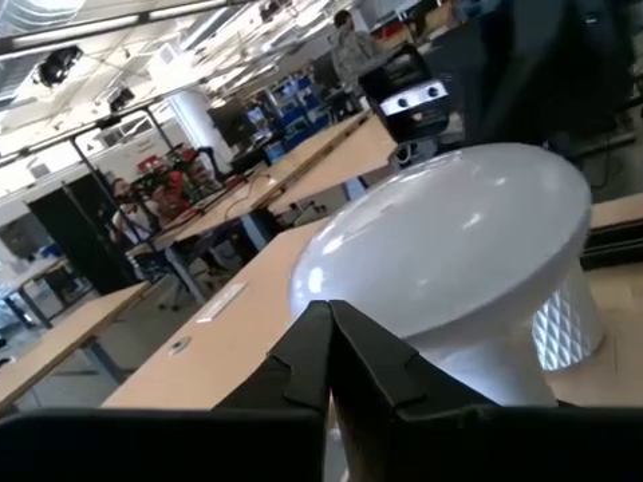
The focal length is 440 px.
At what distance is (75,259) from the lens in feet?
11.127

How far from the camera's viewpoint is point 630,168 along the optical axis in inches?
94.50

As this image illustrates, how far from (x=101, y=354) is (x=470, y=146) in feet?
7.705

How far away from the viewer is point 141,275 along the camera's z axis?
11.330ft

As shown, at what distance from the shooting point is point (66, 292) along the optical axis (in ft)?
14.439

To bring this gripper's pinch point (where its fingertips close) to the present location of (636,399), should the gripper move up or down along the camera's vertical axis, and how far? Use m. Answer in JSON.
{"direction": "down", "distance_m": 0.119}

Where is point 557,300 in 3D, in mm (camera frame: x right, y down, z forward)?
(224, 57, 426)

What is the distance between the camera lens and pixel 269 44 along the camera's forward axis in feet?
17.836

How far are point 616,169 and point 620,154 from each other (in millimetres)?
197

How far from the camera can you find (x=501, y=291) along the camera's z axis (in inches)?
4.40

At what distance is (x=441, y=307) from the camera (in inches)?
4.55

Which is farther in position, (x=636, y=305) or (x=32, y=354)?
(x=32, y=354)

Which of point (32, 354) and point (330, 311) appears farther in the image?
point (32, 354)

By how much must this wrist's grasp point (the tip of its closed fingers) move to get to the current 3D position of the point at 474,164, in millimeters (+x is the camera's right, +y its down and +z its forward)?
(49, -46, 41)

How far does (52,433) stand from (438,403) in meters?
0.046

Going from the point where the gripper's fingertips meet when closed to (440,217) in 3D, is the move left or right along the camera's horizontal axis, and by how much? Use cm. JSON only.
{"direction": "right", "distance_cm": 3.4}

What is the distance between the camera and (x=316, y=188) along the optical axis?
2.236m

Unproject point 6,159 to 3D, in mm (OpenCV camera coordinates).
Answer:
(-3328, -857, 4335)

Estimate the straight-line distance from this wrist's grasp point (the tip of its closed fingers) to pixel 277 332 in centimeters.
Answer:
82.1

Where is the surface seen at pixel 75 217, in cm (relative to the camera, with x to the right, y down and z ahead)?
(-201.2, -19.3, 341.2)

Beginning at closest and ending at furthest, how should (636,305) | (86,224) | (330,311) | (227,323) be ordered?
1. (330,311)
2. (636,305)
3. (227,323)
4. (86,224)

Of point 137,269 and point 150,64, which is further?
point 150,64

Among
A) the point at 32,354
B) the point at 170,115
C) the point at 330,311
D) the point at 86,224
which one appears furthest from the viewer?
the point at 170,115

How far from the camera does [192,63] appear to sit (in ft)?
17.153

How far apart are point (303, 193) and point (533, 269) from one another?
218.9cm

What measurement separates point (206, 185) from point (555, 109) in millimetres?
3702

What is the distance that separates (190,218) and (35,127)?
2720mm
